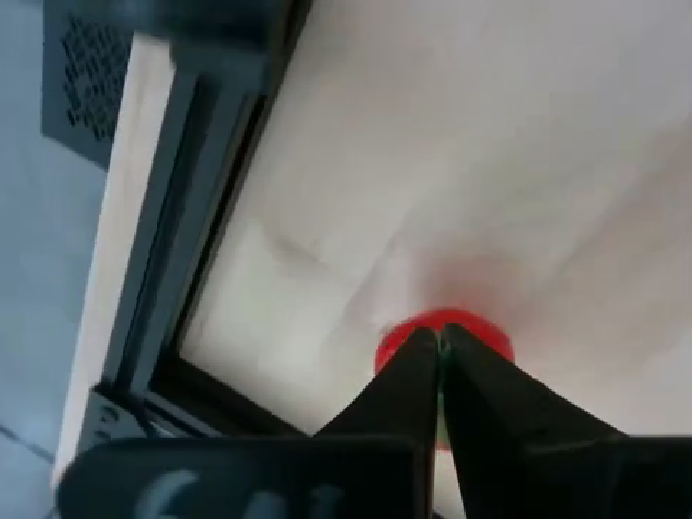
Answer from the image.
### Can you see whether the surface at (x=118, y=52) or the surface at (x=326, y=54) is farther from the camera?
the surface at (x=118, y=52)

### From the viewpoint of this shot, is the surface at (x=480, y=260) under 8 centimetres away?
nope

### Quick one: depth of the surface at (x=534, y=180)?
around 12.2 centimetres

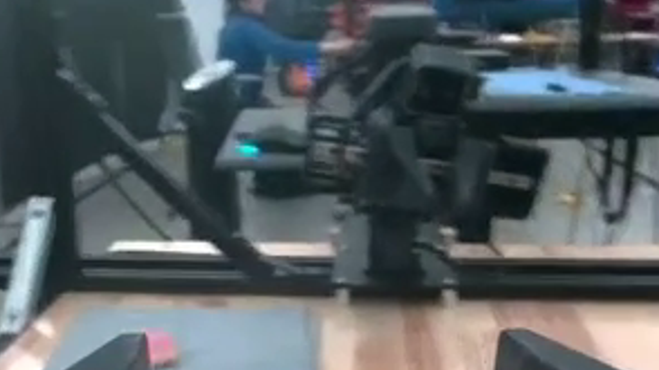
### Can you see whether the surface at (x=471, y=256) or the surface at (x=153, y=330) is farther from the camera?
the surface at (x=471, y=256)

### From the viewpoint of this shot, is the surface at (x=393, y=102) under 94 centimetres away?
yep

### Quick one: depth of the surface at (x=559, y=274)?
around 77.6 centimetres

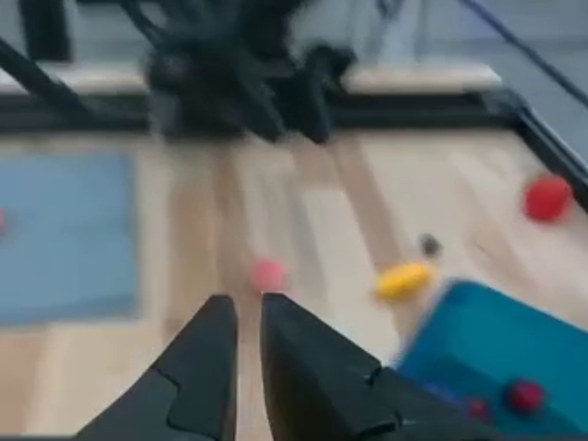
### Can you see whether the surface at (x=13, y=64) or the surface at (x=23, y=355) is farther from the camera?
the surface at (x=13, y=64)

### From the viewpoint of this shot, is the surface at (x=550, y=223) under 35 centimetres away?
nope

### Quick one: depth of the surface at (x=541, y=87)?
around 285.6 centimetres

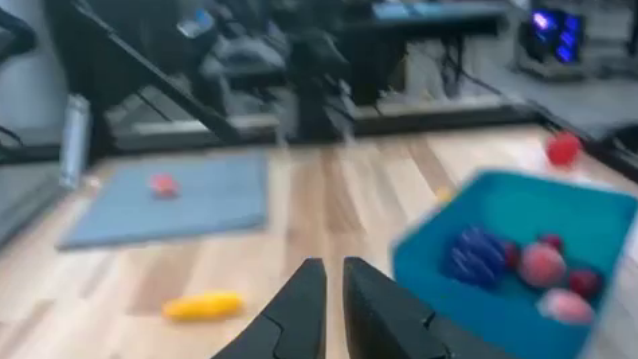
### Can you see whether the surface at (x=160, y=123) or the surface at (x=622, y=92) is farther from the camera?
the surface at (x=622, y=92)

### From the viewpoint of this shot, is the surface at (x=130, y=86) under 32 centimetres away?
nope

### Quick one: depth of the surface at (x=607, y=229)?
around 37.2 centimetres

